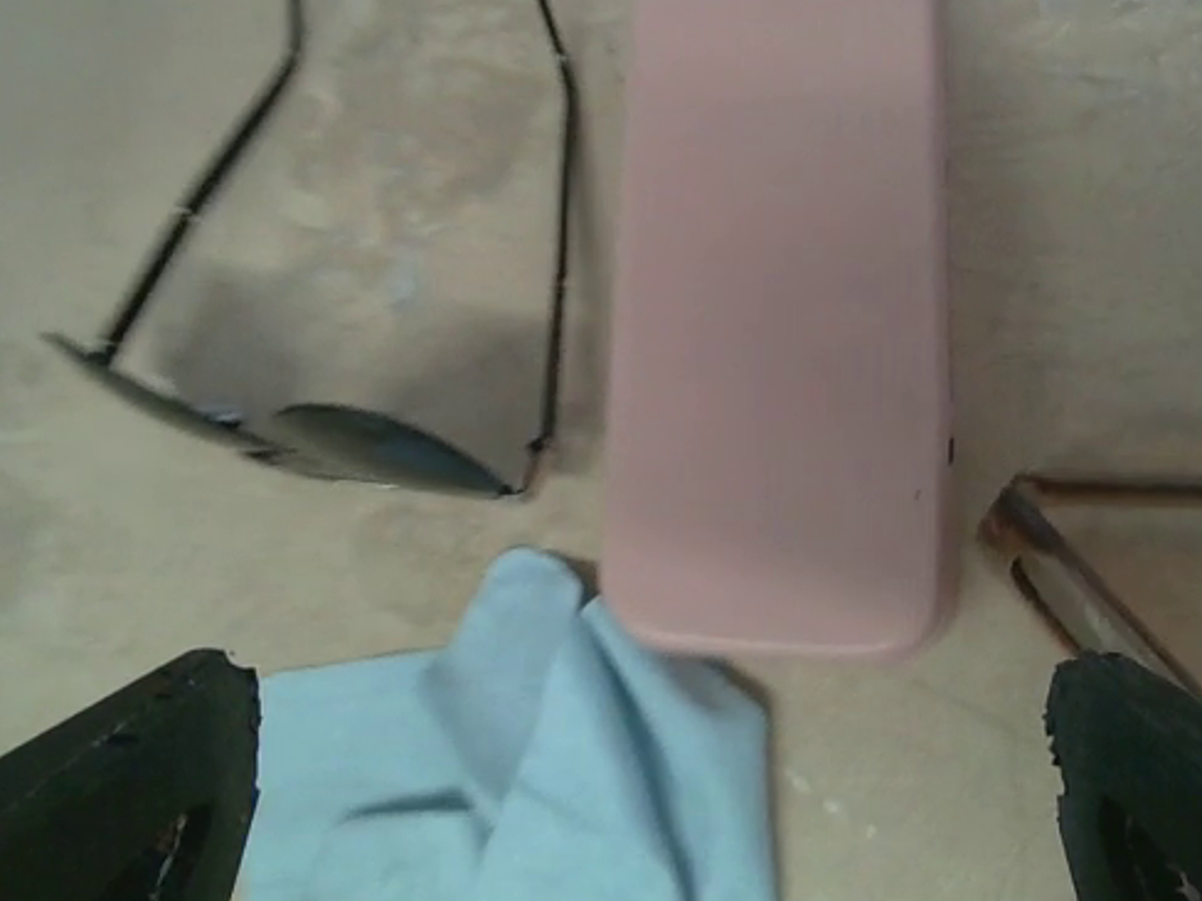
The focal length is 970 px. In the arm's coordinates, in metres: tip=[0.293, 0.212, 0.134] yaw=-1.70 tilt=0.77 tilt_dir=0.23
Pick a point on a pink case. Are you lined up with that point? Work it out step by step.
Pink case: pixel (779, 407)
Spot straight below the gripper: (823, 672)
Gap right in the image ≈ -0.006 m
Gap up in the image ≈ 0.052 m
Image right, in the arm's axes = (cos(yaw), sin(yaw)) = (cos(-1.70), sin(-1.70)) = (-0.129, -0.992)
Image up, in the arm's axes = (-sin(yaw), cos(yaw)) = (0.992, -0.129)
Move = gap right * image right + gap up * image up = -0.006 * (-0.129, -0.992) + 0.052 * (0.992, -0.129) = (0.052, -0.001) m
Goal = tip + move = (0.293, 0.212) + (0.052, -0.001) = (0.345, 0.211) m
Distance to move = sqrt(0.052^2 + (-0.001)^2) = 0.052 m
Lined up (within 0.02 m)? 0.052 >= 0.02, so no
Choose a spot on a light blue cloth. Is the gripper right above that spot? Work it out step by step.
Light blue cloth: pixel (528, 798)
Spot straight below the gripper: (823, 672)
Gap right in the image ≈ -0.068 m
Gap up in the image ≈ -0.028 m
Image right, in the arm's axes = (cos(yaw), sin(yaw)) = (cos(-1.70), sin(-1.70)) = (-0.129, -0.992)
Image up, in the arm's axes = (-sin(yaw), cos(yaw)) = (0.992, -0.129)
Move = gap right * image right + gap up * image up = -0.068 * (-0.129, -0.992) + (-0.028) * (0.992, -0.129) = (-0.019, 0.071) m
Goal = tip + move = (0.293, 0.212) + (-0.019, 0.071) = (0.274, 0.283) m
Distance to move = sqrt((-0.019)^2 + 0.071^2) = 0.073 m
Lined up (within 0.02 m)? 0.073 >= 0.02, so no
